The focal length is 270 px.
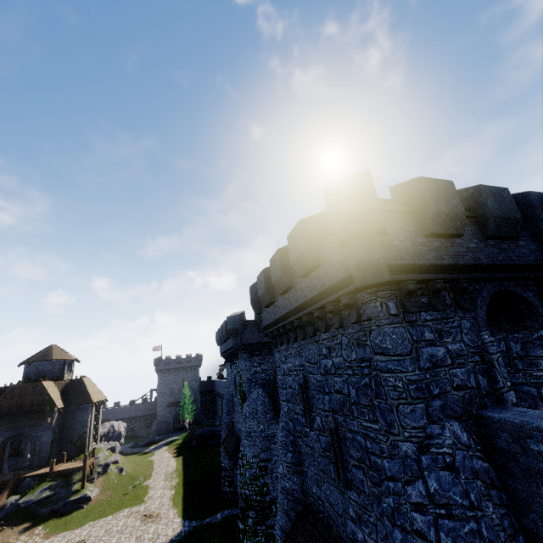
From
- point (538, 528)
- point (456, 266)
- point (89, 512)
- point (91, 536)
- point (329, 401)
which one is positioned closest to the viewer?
point (538, 528)

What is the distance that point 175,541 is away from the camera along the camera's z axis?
2105 centimetres

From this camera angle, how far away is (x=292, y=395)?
43.3 feet

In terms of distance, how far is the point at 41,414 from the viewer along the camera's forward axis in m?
31.2

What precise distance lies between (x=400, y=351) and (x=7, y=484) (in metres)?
41.1

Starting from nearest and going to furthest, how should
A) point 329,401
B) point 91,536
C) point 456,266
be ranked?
point 456,266, point 329,401, point 91,536

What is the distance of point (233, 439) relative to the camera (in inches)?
1021

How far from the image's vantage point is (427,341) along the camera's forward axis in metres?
7.37

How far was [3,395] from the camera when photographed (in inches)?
1225

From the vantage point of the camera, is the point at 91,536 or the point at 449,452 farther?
the point at 91,536

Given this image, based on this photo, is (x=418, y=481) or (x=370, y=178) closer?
(x=418, y=481)

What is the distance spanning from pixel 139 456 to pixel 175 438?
1167 cm

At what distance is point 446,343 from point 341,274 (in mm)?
3411

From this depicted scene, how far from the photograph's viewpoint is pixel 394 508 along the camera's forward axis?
6.49 m

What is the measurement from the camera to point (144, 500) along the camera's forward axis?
28609 millimetres

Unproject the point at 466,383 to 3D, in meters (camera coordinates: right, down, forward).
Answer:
(5.21, 3.01, 7.27)

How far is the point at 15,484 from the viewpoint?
27141mm

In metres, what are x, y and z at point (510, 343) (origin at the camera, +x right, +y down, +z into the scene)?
(8.78, 2.63, 9.98)

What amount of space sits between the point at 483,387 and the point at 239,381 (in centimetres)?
2127

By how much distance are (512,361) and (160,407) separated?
71.7 meters

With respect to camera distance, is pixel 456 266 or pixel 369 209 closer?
pixel 369 209

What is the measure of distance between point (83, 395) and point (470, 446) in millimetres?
43313

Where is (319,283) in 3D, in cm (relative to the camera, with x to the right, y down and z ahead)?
(167, 43, 948)
